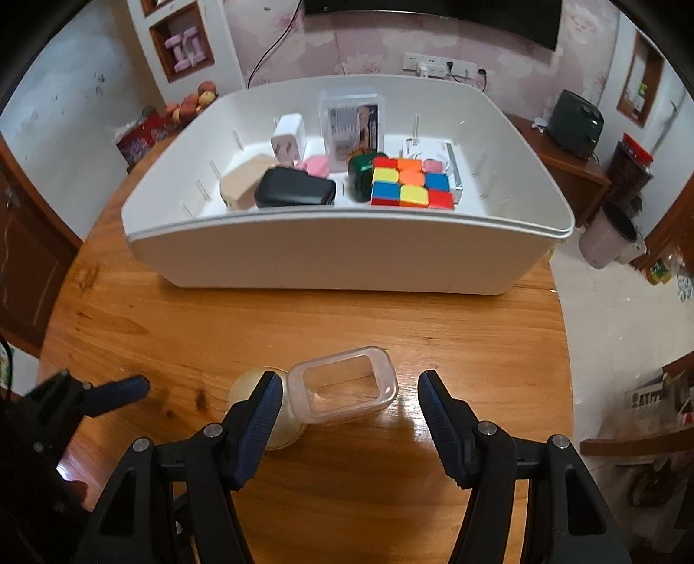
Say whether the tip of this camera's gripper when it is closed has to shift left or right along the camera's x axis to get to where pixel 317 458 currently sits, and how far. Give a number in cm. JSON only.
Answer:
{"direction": "left", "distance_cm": 2.1}

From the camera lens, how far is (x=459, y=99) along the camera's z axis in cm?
21.8

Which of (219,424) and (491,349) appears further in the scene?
(491,349)

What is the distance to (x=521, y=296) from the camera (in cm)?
18.2

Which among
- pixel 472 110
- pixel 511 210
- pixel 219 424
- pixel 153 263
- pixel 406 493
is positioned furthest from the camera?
pixel 472 110

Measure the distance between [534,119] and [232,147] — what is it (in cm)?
144.8

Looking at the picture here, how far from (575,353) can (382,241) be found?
42.67 inches

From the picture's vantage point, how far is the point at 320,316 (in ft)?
0.612

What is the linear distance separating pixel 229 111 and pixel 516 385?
0.407m

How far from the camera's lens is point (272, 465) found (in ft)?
0.470

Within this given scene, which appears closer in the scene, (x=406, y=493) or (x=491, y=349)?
(x=406, y=493)

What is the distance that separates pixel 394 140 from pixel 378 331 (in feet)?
0.793

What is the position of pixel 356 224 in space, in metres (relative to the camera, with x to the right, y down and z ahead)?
(0.003, -0.038, 0.119)

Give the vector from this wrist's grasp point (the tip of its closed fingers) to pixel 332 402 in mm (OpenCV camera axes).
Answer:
(-13, 23, 30)

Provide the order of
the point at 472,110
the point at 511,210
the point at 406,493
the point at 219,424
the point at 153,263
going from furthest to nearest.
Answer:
the point at 472,110
the point at 511,210
the point at 153,263
the point at 406,493
the point at 219,424

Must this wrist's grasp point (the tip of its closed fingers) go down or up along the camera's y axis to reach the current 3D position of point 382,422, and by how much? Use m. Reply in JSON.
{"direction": "down", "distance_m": 0.034}

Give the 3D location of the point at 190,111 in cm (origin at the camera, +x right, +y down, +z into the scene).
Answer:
(-64.6, -78.8, 71.8)

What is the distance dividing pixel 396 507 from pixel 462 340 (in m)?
0.119

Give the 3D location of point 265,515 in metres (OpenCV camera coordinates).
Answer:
(-0.055, 0.135, 0.128)

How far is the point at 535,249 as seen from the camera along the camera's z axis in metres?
0.119

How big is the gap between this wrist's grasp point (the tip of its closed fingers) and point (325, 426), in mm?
48

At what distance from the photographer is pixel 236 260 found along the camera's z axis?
6.11 inches

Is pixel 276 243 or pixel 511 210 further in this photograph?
pixel 511 210

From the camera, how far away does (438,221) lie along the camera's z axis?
0.111 meters

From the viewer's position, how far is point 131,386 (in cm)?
12.6

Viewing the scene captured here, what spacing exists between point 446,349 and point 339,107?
21.3 centimetres

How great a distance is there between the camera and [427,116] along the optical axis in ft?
0.821
